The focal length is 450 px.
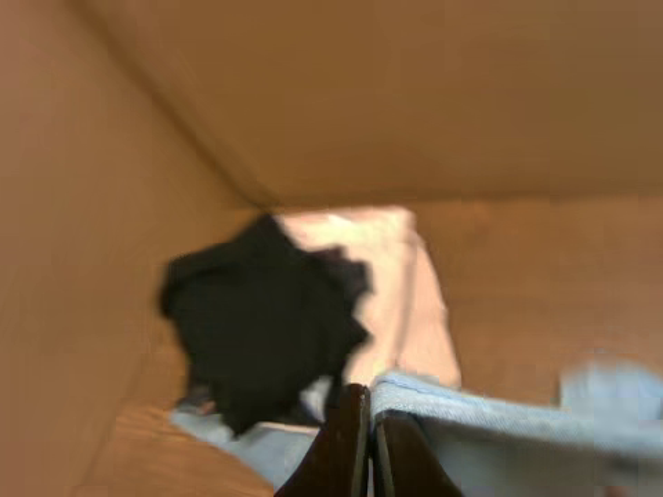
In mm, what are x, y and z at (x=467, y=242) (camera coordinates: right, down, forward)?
(195, -9, 624)

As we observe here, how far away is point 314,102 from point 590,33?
33.8 cm

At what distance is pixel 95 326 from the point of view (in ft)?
2.175

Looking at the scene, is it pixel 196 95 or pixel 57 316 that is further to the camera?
pixel 196 95

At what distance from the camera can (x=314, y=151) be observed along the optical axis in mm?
691

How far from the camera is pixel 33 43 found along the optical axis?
579 millimetres

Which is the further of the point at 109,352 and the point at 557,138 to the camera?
the point at 109,352

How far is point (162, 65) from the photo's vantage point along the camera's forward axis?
0.646 m

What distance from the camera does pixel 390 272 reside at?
0.528m

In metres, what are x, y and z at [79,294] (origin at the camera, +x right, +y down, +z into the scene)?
(-0.339, 0.063, 0.640)

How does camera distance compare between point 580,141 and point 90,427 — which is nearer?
point 580,141

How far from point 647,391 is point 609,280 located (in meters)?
0.139

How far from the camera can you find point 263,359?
1.570 feet

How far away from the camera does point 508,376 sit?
1.615ft

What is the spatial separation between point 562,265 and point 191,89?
56.8 centimetres

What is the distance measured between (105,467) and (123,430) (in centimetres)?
4.9

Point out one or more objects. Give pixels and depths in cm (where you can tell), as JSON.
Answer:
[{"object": "light blue T-shirt", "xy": [554, 441]}, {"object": "crumpled black garment", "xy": [256, 325], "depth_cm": 49.8}]

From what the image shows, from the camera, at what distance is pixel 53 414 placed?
614 mm
